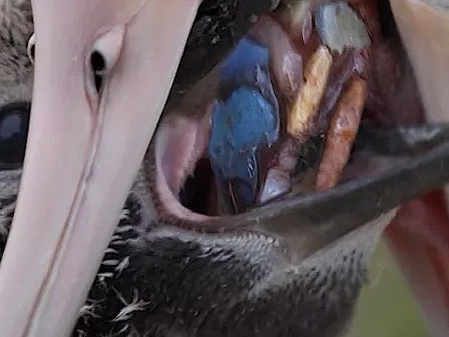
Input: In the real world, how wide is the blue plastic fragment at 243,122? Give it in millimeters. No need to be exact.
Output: 13 mm.
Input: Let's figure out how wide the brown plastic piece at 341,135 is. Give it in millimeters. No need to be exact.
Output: 6 mm.
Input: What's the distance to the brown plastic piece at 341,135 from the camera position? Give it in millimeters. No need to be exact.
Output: 428 mm.
